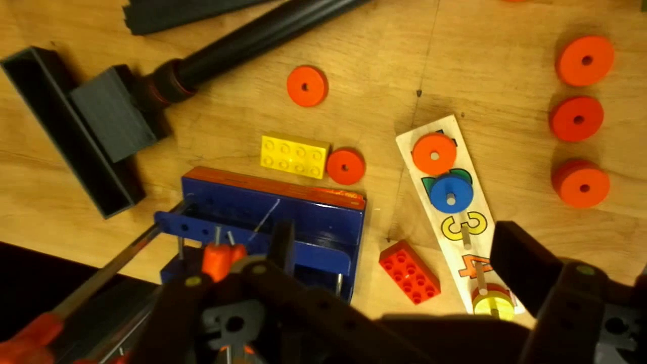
Laying a cloth over one half of the frame, right or left, which half leaves the wooden peg board located at (461, 258) covered?
right
Bucketing x into two bins where bin 0 is the left half, which does the wooden peg board located at (461, 258) fall in, column 1 or column 0?
column 1
